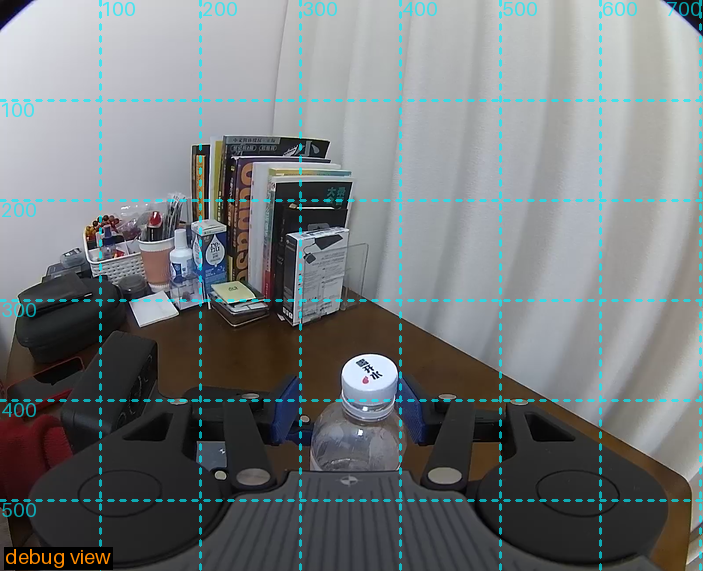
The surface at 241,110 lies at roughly 700 millimetres from the camera.
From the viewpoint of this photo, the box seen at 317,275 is 519 millimetres away.
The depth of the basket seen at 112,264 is 531 millimetres.
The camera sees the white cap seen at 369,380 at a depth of 163 millimetres.
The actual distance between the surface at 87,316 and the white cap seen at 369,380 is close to 476 millimetres.
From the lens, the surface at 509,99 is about 380 millimetres away.
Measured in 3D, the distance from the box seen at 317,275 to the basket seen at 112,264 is 432 millimetres.
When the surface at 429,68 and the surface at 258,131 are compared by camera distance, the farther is the surface at 258,131.
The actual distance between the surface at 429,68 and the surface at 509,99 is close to 153 millimetres.
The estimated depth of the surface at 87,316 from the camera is 387 millimetres.
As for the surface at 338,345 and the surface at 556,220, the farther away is the surface at 338,345.
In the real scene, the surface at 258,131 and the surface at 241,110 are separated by 78 millimetres, point to point.
